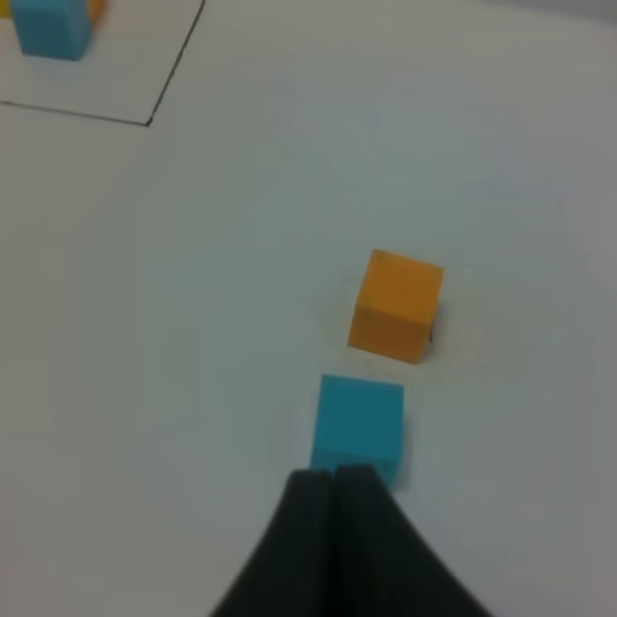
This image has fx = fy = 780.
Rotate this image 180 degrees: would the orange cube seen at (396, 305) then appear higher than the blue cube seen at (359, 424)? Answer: No
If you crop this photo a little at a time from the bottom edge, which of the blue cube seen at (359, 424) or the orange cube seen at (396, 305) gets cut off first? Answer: The blue cube
